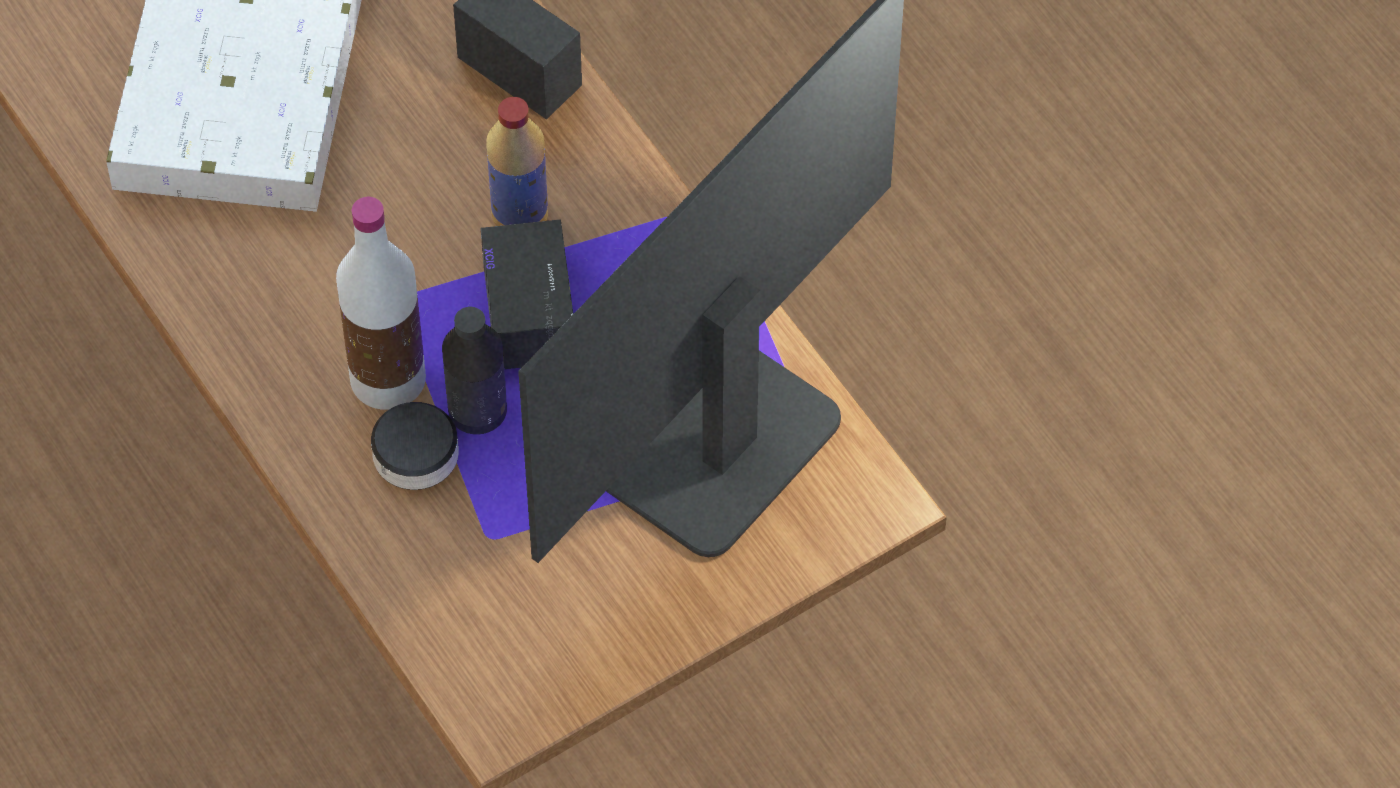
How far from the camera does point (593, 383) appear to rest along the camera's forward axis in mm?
3771

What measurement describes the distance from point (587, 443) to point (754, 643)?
40.53 inches

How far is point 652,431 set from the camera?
3.968 m

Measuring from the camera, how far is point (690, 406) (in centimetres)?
416.1

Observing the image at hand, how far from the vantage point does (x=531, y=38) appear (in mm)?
4292

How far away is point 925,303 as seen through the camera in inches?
199.66

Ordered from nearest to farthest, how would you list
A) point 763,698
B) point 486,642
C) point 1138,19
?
point 486,642 → point 763,698 → point 1138,19

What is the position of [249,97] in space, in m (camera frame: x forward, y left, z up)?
(4.303, 0.463, 0.305)

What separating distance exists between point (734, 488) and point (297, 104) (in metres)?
0.622

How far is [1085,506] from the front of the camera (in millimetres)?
4925

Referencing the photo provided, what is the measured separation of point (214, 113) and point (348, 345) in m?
0.344

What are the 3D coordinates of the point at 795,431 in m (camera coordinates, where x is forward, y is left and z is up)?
(4.146, -0.095, -0.037)

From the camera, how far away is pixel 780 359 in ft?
13.785

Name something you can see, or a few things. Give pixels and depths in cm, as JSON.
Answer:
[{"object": "bottle", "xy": [380, 314], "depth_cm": 402.0}, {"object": "can", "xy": [414, 445], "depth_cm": 410.9}]

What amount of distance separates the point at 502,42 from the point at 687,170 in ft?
2.947

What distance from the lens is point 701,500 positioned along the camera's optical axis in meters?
4.105

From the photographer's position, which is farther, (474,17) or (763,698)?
(763,698)

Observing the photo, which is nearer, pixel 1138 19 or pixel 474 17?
pixel 474 17
